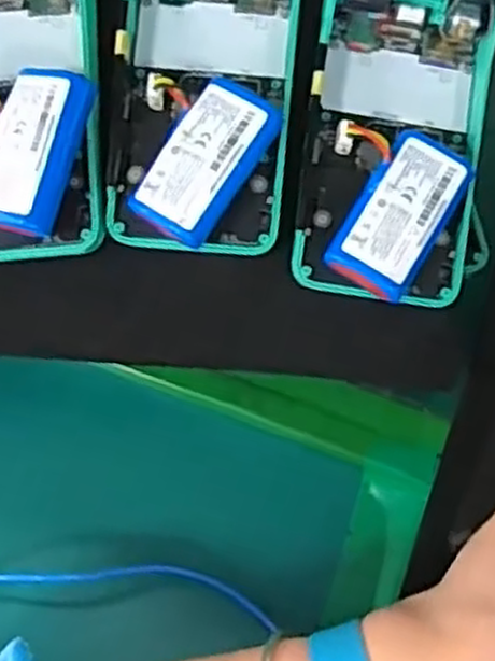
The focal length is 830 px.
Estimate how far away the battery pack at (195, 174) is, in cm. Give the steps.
Endpoints: (254, 92), (159, 231)
True span ≈ 6.9 cm
Apparent span = √((254 − 159)² + (231 − 92)²) = 168 px
Distance = focal length × true span ÷ apparent span = 830 × 6.9 ÷ 168 = 34.1 cm
